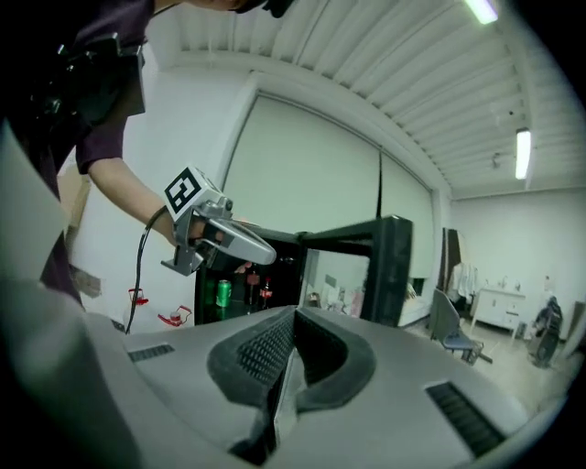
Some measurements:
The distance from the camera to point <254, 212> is 115.7 centimeters.
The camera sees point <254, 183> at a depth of 115.0 centimeters.
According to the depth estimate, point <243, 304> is 65.2 centimeters from the camera.
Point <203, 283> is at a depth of 42.0 centimeters.
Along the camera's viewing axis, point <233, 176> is 108.7 centimeters out.
